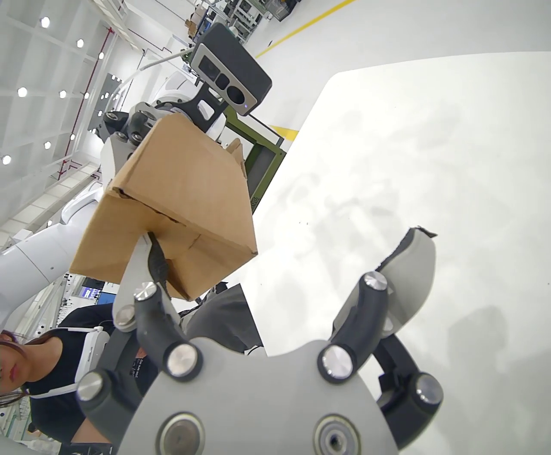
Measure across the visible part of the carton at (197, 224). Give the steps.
Real size ≈ 8.7 cm
Opposite edges: (109, 185), (257, 252)
Size in pixels = √((257 − 109)² + (252 − 185)²) = 162 px
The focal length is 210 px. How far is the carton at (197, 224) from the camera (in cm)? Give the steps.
Distance from the camera = focal length × real size ÷ size in pixels = 210 × 8.7 ÷ 162 = 11.3 cm
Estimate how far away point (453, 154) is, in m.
0.244
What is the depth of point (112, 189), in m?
0.088
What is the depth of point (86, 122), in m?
5.031
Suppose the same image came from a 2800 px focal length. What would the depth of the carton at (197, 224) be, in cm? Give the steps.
Distance from the camera = focal length × real size ÷ size in pixels = 2800 × 8.7 ÷ 162 = 150.4 cm
